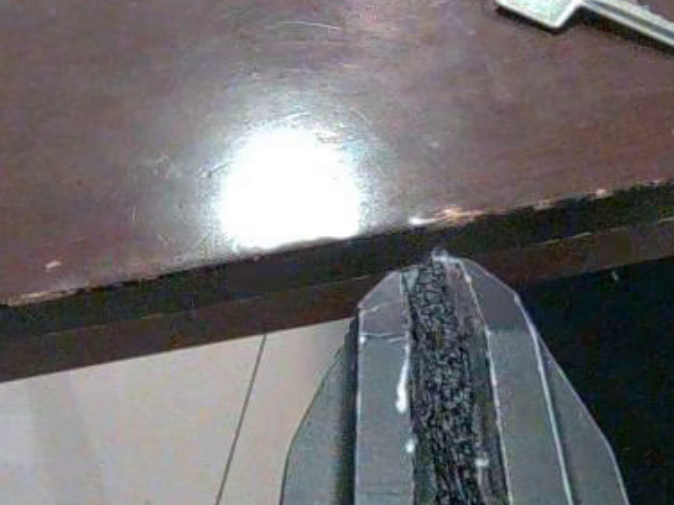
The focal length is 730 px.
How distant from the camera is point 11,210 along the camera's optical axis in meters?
0.155

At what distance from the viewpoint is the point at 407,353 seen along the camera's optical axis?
3.25 inches

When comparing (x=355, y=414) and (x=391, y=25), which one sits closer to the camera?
(x=355, y=414)

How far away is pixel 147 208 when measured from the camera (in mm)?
152

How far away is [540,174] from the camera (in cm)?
14.7

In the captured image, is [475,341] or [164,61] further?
[164,61]

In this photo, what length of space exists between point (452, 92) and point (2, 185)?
101 millimetres

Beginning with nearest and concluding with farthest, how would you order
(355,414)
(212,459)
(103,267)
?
(355,414), (103,267), (212,459)

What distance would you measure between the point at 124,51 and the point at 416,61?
71mm

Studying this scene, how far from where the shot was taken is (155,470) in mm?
854

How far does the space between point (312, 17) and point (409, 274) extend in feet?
0.296

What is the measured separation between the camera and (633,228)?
0.152 m

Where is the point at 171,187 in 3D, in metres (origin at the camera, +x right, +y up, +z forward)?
(-0.035, 0.014, 0.155)

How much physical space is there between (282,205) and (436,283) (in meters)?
0.054

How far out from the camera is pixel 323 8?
0.176 metres

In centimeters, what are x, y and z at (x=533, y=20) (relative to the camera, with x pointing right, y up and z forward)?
(4.6, 5.4, 16.6)

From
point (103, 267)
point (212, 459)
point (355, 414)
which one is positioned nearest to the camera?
point (355, 414)

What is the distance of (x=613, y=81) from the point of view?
0.157 metres

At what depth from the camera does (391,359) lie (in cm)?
8.2

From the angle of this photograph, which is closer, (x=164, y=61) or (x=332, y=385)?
(x=332, y=385)

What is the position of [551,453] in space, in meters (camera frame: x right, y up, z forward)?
(0.020, -0.019, 0.071)

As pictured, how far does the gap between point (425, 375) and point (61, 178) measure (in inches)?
4.28

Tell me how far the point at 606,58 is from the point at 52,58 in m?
0.131
